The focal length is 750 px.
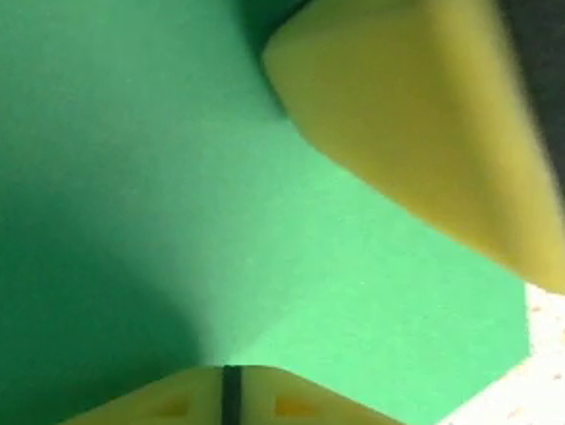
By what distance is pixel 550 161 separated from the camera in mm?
64

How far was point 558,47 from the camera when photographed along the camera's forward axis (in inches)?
2.25

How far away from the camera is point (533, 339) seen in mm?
145

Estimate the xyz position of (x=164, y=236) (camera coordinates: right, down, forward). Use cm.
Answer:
(-1.4, 0.3, 9.1)

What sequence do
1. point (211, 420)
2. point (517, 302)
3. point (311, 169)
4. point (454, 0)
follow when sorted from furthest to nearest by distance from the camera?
1. point (517, 302)
2. point (311, 169)
3. point (211, 420)
4. point (454, 0)

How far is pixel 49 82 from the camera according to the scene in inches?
3.02

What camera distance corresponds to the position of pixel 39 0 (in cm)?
7.4

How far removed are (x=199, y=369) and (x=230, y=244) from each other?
17 mm

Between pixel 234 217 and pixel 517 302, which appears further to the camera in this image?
pixel 517 302

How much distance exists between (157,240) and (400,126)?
3.4 centimetres

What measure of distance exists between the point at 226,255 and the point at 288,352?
0.82 inches

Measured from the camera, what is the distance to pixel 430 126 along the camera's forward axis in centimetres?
6.9

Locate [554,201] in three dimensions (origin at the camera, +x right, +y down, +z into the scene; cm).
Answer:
(2.3, -0.1, 6.7)

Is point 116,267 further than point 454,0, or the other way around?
point 116,267

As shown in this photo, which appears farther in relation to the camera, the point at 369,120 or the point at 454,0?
the point at 369,120

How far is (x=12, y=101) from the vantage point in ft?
0.246

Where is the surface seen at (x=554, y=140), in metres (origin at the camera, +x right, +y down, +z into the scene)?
(0.022, -0.006, 0.063)

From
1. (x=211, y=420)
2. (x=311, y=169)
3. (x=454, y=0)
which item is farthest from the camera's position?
(x=311, y=169)

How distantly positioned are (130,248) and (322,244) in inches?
1.18

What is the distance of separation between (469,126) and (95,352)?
0.052 meters

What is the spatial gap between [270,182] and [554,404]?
90mm

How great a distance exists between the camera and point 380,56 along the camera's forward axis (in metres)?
0.068

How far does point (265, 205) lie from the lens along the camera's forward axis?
0.324 ft
